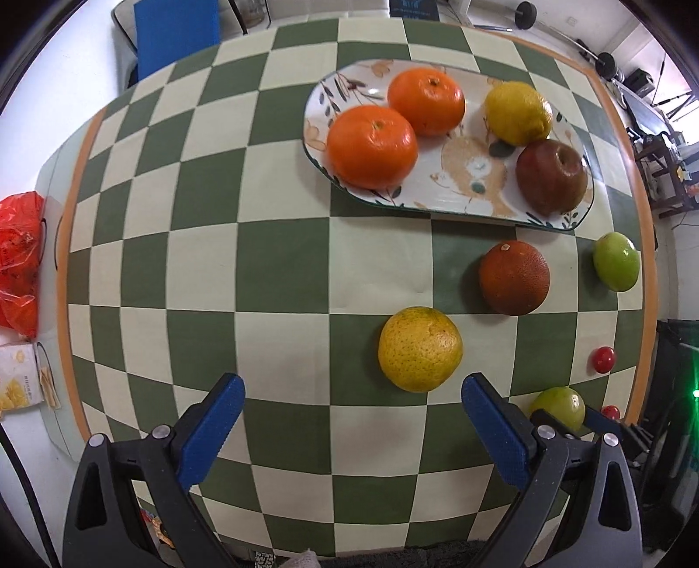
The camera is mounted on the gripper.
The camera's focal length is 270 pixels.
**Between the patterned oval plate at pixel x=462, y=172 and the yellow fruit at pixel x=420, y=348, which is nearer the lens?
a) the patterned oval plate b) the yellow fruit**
b)

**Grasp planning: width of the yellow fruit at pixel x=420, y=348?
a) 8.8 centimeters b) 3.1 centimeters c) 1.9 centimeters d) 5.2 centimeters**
d)

